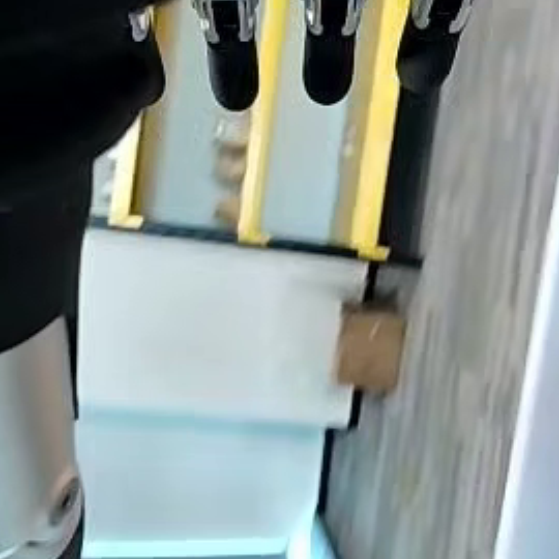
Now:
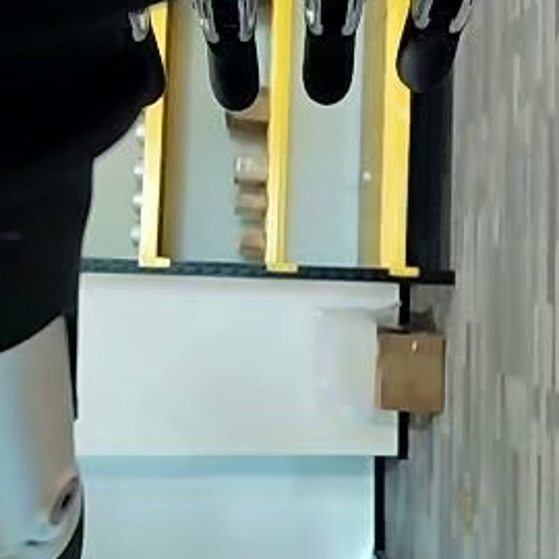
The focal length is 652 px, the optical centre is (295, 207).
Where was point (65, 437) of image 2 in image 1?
on the gripper
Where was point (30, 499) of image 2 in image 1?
on the gripper
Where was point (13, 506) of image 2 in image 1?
on the gripper
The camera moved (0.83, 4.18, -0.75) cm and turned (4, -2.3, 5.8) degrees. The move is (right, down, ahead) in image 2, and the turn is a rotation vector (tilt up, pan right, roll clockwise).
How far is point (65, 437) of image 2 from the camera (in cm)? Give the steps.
In image 1: it moves with the camera, so can't triangulate
Depth ≈ 7.8 cm
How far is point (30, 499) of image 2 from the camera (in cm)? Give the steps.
In image 1: it moves with the camera, so can't triangulate
Depth ≈ 7.6 cm
